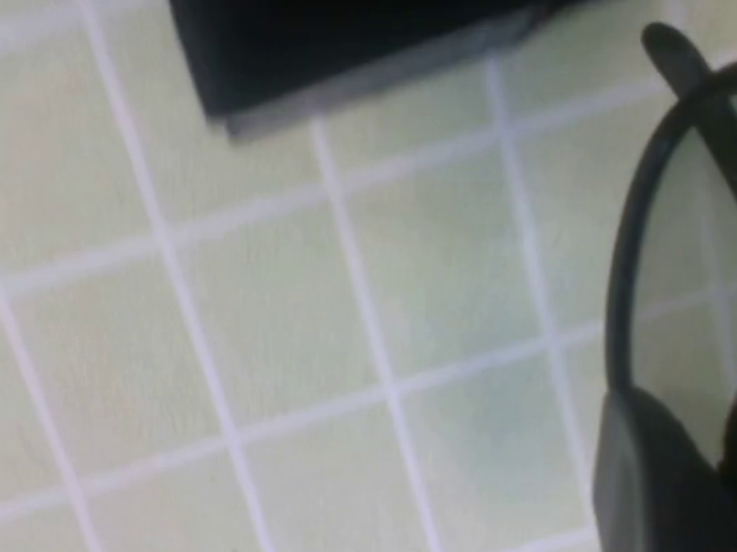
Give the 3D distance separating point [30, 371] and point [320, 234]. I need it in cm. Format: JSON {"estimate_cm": 8.0}
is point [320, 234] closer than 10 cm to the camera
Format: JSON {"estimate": false}
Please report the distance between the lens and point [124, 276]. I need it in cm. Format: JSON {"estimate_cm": 20.5}
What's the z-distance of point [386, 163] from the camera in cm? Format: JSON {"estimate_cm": 20.1}
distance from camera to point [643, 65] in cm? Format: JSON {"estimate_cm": 20.4}
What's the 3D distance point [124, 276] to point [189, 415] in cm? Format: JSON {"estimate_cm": 3.9}
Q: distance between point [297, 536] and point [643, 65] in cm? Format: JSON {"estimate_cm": 15.0}
